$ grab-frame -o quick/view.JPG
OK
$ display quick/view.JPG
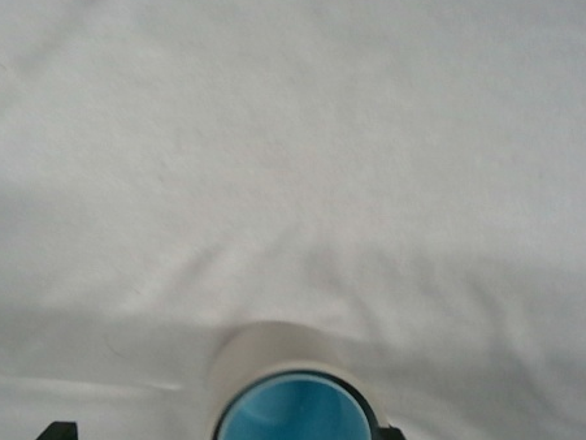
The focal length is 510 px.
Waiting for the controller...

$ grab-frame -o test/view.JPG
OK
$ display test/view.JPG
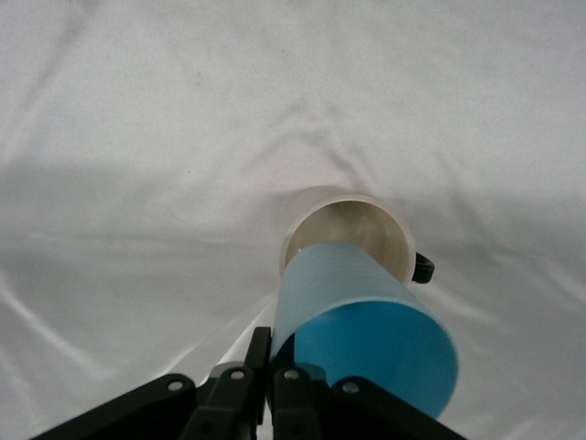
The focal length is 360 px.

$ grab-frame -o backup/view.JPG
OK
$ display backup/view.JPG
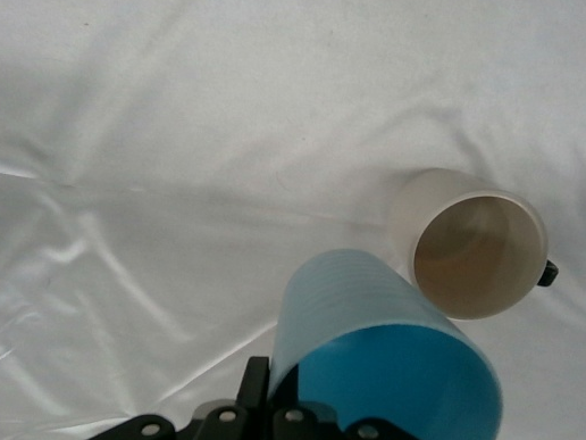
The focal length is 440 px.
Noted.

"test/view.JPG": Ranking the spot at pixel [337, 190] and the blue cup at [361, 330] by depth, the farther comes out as the spot at pixel [337, 190].
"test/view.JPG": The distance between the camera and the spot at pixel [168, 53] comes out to 11 inches.
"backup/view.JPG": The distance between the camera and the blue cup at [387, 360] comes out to 9 inches.
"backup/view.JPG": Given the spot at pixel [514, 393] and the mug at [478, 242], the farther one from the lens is the spot at pixel [514, 393].
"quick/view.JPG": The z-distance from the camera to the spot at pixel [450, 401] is 13 inches.
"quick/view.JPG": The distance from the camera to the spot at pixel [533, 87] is 13 inches.
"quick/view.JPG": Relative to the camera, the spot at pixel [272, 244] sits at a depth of 12 inches.
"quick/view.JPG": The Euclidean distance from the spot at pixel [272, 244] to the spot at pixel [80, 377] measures 6 inches.
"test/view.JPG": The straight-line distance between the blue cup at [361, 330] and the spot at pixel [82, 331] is 10 inches.
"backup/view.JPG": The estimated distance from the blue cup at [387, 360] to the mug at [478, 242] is 8 inches.
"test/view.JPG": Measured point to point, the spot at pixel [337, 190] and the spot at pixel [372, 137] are 2 inches apart.
